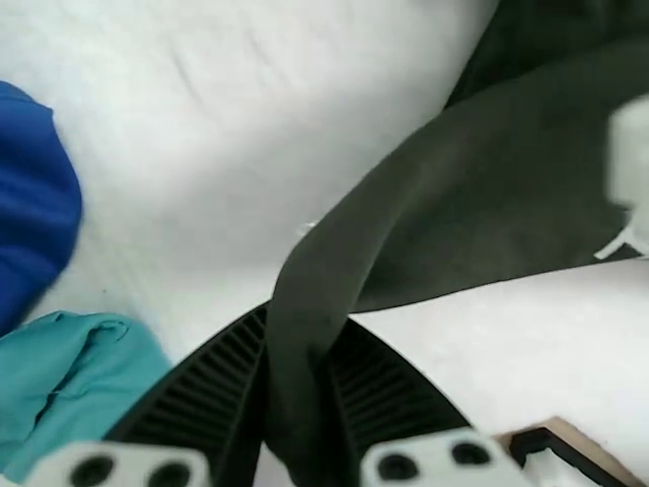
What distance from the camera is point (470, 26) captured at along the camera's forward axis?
5.69 inches

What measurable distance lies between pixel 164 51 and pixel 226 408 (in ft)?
0.39

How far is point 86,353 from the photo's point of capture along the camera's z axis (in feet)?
0.53

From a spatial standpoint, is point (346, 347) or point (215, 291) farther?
point (215, 291)

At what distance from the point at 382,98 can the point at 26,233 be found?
5.16 inches

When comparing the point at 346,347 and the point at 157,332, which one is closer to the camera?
the point at 346,347

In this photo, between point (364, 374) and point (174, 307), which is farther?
point (174, 307)

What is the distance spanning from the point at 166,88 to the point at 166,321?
0.09 meters

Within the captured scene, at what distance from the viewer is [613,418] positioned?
0.19 m

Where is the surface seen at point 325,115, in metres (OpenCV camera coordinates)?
(0.000, -0.043, 0.155)

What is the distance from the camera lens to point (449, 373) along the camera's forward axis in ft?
0.60

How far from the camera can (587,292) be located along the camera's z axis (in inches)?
6.68

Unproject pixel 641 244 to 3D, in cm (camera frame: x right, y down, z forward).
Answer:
(10.8, 0.0, 15.6)

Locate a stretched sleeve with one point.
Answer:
(335, 263)

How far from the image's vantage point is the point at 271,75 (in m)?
0.15

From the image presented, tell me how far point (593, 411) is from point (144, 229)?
191mm

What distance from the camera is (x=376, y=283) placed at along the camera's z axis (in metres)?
0.16

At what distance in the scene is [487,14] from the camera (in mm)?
143
